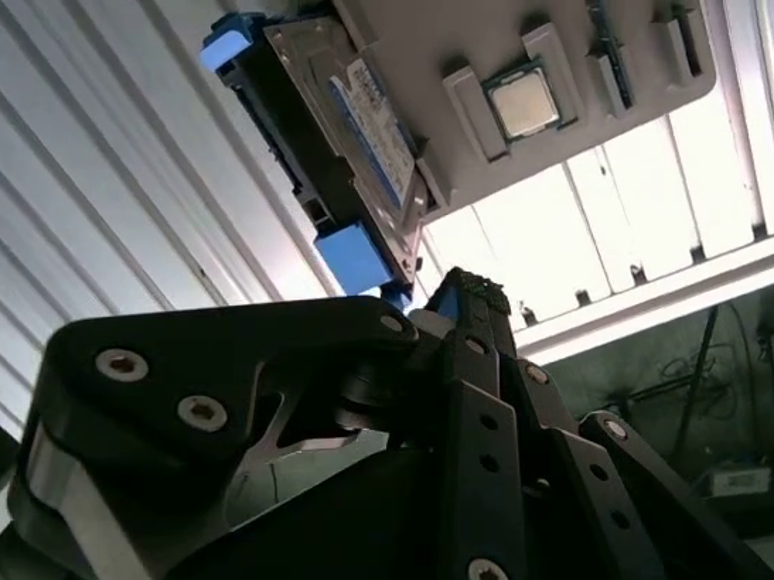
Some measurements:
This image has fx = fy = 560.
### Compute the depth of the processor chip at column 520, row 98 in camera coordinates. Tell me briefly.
31.2 centimeters, roughly.

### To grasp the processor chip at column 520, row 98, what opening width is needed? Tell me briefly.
Somewhere near 3.1 centimeters.

